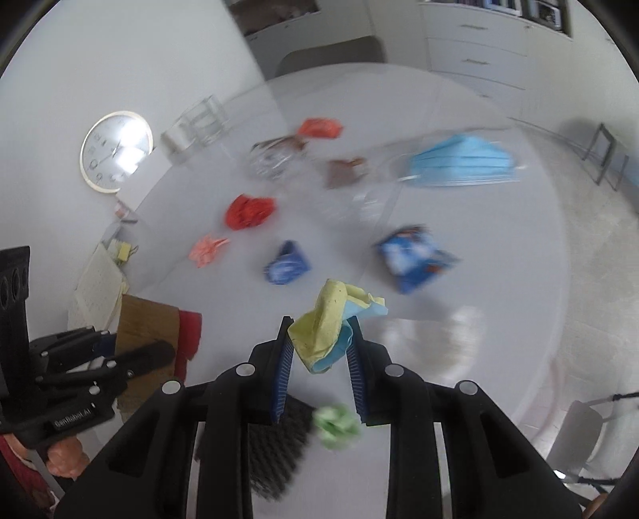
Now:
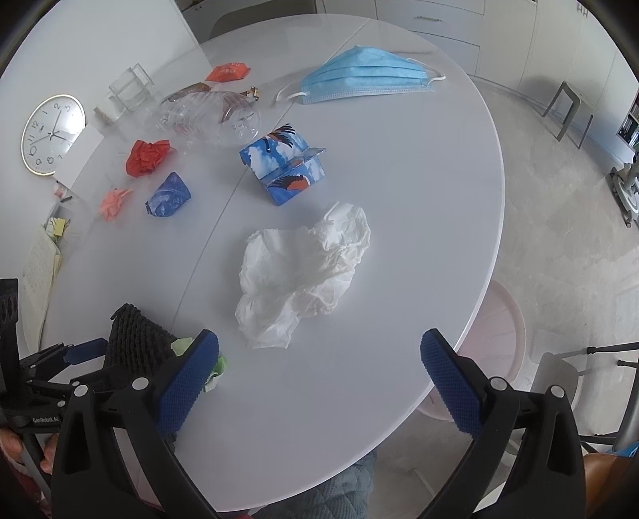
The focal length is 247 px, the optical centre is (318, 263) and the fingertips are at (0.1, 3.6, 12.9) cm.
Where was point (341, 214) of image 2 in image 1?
[467, 317]
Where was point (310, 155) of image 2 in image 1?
[444, 262]
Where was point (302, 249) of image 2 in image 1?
[433, 339]
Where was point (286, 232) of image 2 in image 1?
[417, 322]
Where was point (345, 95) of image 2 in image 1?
[452, 183]
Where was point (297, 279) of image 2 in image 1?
[427, 360]
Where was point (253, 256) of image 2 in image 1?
[391, 341]
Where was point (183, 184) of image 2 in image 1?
[305, 257]
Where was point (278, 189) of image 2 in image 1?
[409, 284]
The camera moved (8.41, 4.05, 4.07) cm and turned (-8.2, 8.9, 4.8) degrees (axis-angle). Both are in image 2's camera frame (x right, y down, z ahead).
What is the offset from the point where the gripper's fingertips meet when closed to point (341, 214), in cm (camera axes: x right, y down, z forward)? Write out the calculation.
Same point in image 1: (467, 317)
Lens distortion: too large to triangulate
Depth ≈ 16.3 cm
Right of the camera = (x − centre x) × depth ÷ focal length = (341 − 318) × 16.3 ÷ 247 = 1.5 cm
Down from the camera = (y − centre y) × depth ÷ focal length = (214 − 263) × 16.3 ÷ 247 = -3.2 cm
From the fingertips = (right, down, depth) − fingertips = (1.5, -3.2, 16.3) − (0.1, 3.6, 12.9) = (1.4, -6.8, 3.4) cm
Between the fingers? no
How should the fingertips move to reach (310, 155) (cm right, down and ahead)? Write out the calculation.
Same point in image 1: (444, 262)
Lens distortion: too large to triangulate
Depth ≈ 16.4 cm
Right of the camera ≈ -0.6 cm
Down from the camera ≈ -7.7 cm
From the fingertips = (right, down, depth) − fingertips = (-0.6, -7.7, 16.4) − (0.1, 3.6, 12.9) = (-0.7, -11.3, 3.5) cm
Between the fingers? no
